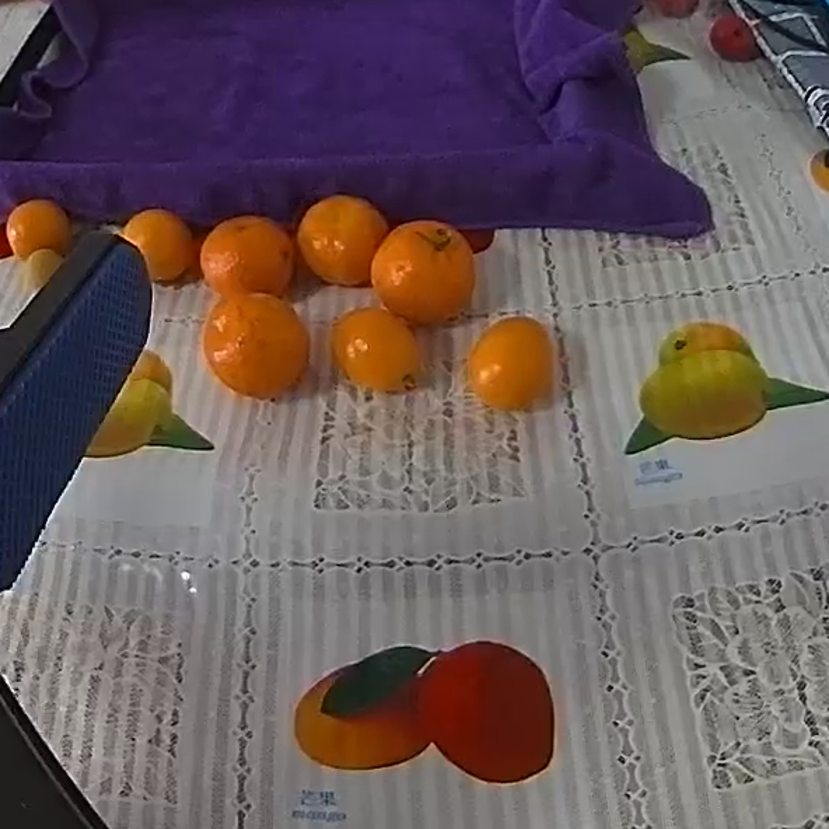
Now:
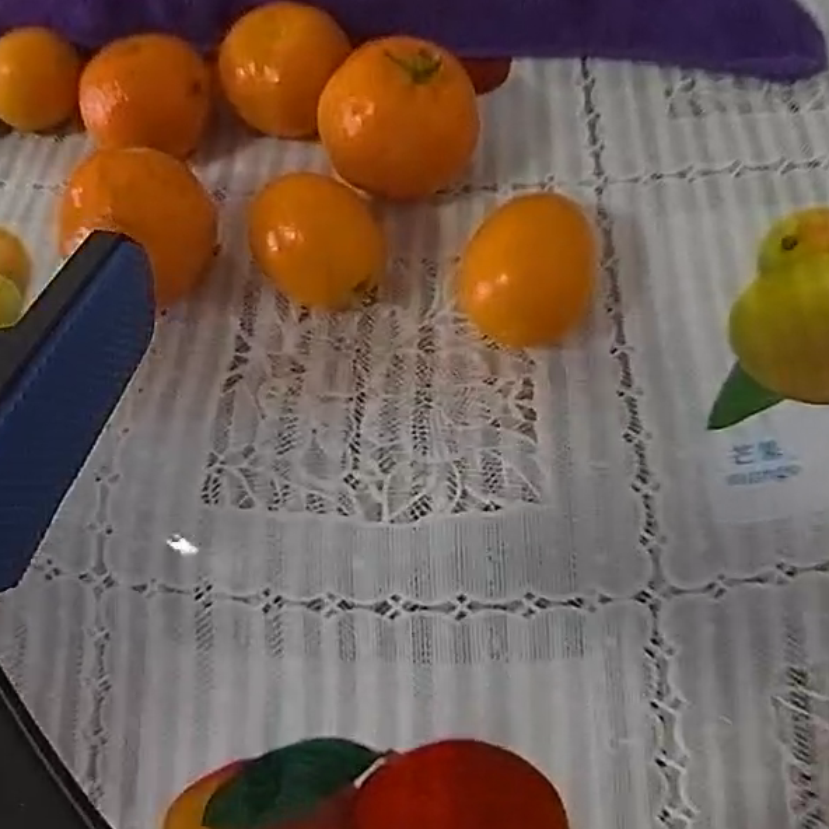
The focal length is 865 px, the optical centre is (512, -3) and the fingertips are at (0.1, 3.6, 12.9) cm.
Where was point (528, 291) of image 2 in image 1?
[512, 375]
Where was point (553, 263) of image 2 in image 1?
[527, 357]
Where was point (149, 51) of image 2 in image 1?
[252, 229]
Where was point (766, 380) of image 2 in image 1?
[662, 426]
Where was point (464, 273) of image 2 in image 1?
[470, 367]
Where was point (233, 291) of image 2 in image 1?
[319, 385]
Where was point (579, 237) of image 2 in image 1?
[542, 342]
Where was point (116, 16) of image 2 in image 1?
[217, 203]
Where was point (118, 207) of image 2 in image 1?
[254, 332]
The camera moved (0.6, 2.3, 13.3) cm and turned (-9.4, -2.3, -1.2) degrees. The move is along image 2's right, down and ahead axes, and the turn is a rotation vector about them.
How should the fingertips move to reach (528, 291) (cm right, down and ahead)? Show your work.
Same point in image 1: (512, 375)
Lens distortion: too large to triangulate
Estimated depth ≈ 19.0 cm
Right of the camera ≈ 0.4 cm
Down from the camera ≈ 6.7 cm
From the fingertips = (right, down, depth) − fingertips = (0.4, 6.7, 19.0) − (0.1, 3.6, 12.9) = (0.3, 3.1, 6.1) cm
Between the fingers? no
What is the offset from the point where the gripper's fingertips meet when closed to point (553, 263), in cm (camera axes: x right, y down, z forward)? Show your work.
Same point in image 1: (527, 357)
Lens distortion: too large to triangulate
Estimated depth ≈ 19.2 cm
Right of the camera ≈ 0.9 cm
Down from the camera ≈ 6.1 cm
From the fingertips = (right, down, depth) − fingertips = (0.9, 6.1, 19.2) − (0.1, 3.6, 12.9) = (0.8, 2.5, 6.3) cm
Between the fingers? no
